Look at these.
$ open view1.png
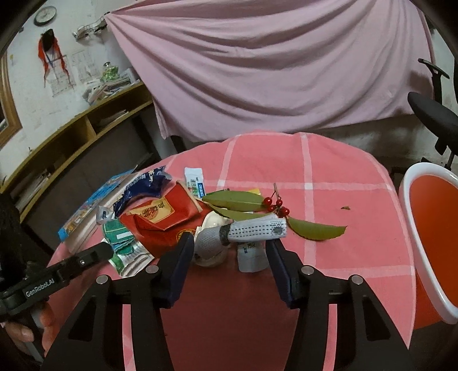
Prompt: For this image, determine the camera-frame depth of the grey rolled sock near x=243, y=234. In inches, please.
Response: 4.3 inches.

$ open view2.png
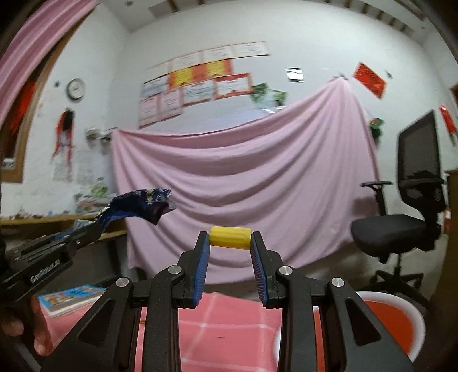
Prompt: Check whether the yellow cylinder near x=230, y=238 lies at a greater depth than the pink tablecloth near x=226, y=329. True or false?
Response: False.

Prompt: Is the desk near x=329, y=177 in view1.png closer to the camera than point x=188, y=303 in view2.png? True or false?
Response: False.

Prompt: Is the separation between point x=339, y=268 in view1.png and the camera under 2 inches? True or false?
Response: False.

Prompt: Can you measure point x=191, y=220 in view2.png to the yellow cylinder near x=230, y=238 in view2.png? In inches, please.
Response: 38.5 inches.

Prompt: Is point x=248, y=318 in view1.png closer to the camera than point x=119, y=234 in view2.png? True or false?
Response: True.

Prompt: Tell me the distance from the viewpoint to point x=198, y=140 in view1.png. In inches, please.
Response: 39.6 inches.

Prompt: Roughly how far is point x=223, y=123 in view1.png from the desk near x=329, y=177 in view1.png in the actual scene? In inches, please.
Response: 33.0 inches.

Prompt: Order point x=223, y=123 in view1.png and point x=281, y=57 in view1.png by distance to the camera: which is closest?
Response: Point x=281, y=57 in view1.png.

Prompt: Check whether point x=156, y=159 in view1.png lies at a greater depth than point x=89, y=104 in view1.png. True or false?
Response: True.

